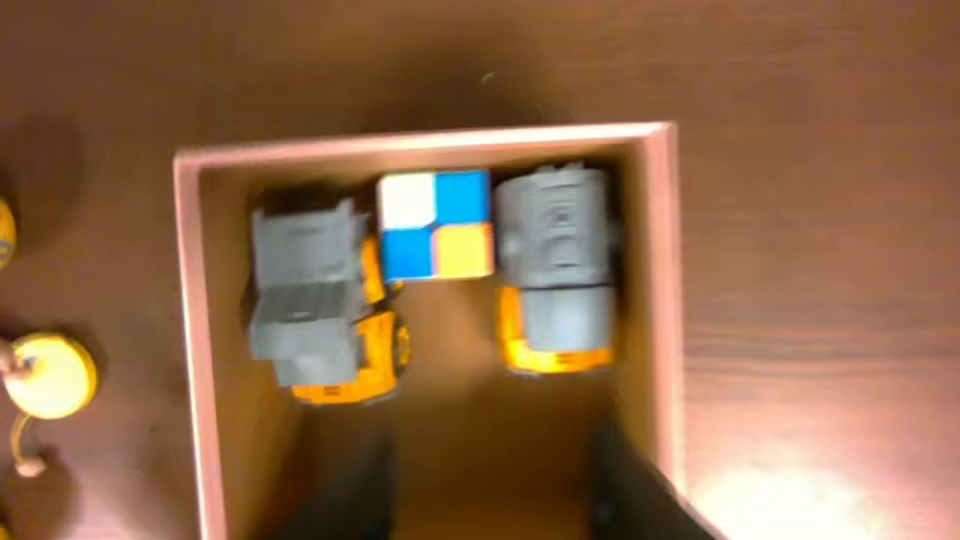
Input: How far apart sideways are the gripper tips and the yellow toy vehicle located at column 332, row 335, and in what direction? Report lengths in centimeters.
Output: Left 6.4 centimeters.
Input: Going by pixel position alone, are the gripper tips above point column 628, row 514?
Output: Yes.
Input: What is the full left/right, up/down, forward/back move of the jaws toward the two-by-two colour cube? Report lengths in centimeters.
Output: Left 2.0 centimeters / up 0.3 centimeters / forward 15.3 centimeters.
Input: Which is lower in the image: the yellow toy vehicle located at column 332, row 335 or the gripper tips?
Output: The gripper tips.
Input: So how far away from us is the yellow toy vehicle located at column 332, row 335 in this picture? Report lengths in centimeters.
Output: 21.4 centimeters.
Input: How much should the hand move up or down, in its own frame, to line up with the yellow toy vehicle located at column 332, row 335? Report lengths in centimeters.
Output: Down 4.4 centimeters.
